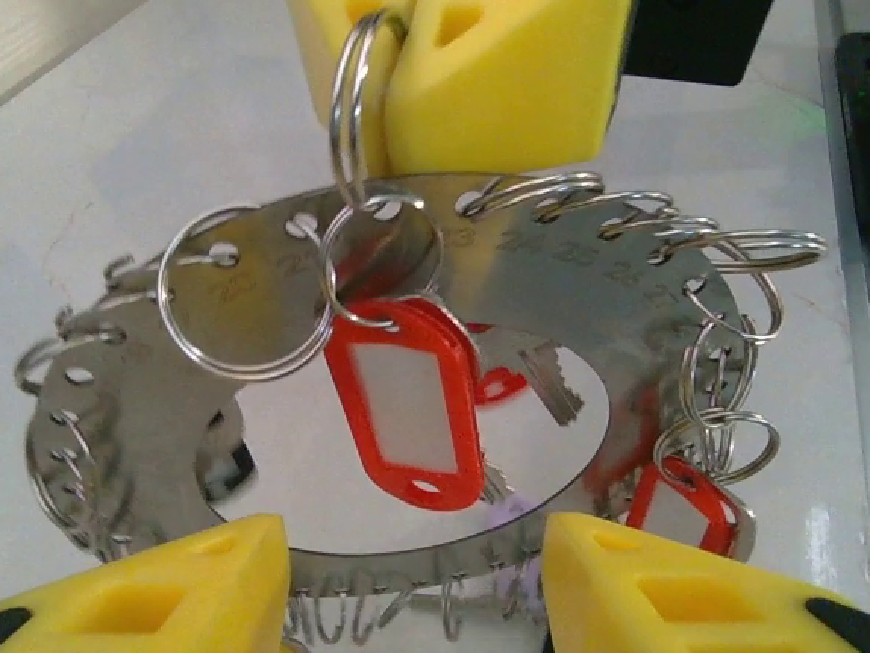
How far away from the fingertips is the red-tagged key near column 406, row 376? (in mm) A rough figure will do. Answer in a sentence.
The red-tagged key near column 406, row 376 lies roughly 27 mm from the fingertips.
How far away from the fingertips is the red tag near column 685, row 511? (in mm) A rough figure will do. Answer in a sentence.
The red tag near column 685, row 511 lies roughly 62 mm from the fingertips.
